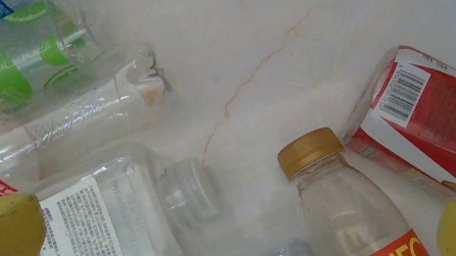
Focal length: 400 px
- Would the gold cap at (319, 144) need to be nudged right or left to be horizontally centred in the image?
(1) right
(2) left
- (2)
- Given a maximum jaw aperture of 3.8cm, is the gold cap at (319, 144) too wide to be grasped between the jaws?
(1) Yes
(2) No
- (2)
